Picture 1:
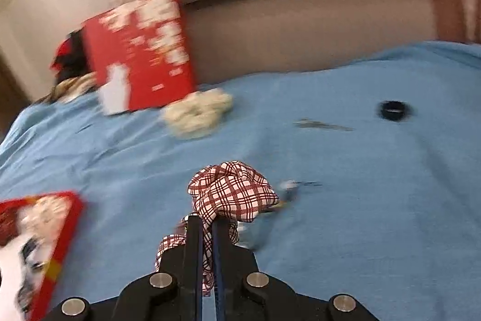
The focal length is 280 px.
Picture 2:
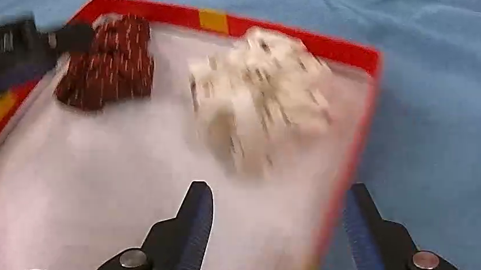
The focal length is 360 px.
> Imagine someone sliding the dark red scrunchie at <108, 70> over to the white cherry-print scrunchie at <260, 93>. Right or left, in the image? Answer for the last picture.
right
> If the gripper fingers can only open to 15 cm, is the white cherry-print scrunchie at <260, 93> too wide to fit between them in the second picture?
no
